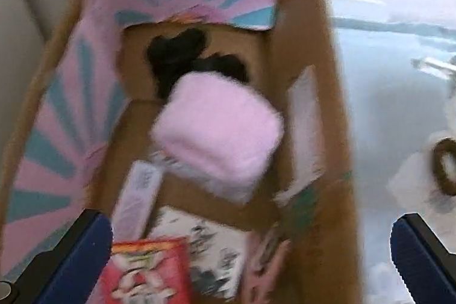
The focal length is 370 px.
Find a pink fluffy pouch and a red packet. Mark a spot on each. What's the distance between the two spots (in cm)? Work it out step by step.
Pink fluffy pouch: pixel (217, 133), depth ≈ 22.9 cm
Red packet: pixel (147, 274), depth ≈ 21.4 cm
Offset across the image ≈ 9.8 cm
Depth offset = 22.9 - 21.4 = 1.5 cm
Total distance = √(offset across the image² + depth offset²) = √(9.8² + 1.5²) = 9.9 cm
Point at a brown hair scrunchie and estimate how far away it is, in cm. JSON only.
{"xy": [448, 146], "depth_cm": 29.5}
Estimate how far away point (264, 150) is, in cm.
24.0
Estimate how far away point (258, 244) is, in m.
0.25
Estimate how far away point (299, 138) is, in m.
0.24
